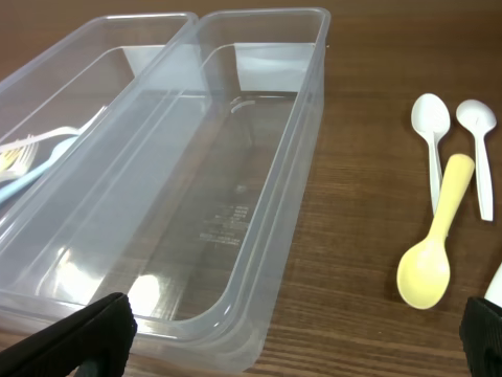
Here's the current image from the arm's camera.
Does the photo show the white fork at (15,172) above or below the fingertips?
above
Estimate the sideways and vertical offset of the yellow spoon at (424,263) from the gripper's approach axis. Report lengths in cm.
right: 8.6 cm, down: 7.2 cm
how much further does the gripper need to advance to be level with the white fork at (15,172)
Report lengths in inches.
10.0 in
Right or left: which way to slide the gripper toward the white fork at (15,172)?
left
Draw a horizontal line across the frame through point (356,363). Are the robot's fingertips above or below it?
above
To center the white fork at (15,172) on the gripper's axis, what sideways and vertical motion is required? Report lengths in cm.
left: 29.8 cm, down: 6.1 cm
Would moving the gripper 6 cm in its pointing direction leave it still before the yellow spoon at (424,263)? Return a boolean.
true
